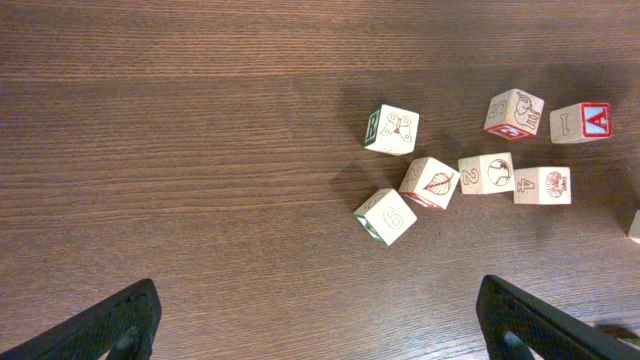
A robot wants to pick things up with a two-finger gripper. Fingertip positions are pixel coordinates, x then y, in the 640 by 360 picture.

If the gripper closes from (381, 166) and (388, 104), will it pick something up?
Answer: Yes

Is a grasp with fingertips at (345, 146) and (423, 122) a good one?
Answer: Yes

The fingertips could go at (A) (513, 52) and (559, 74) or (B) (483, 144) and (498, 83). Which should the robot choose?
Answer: B

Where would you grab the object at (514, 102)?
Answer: [[466, 132], [542, 119]]

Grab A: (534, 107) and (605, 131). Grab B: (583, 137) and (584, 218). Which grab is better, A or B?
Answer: A

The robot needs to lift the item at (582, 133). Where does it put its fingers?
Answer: [[569, 167], [573, 88]]

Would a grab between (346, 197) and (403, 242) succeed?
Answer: Yes

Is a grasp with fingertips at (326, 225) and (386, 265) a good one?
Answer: No

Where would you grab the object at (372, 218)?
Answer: [[372, 162], [386, 270]]

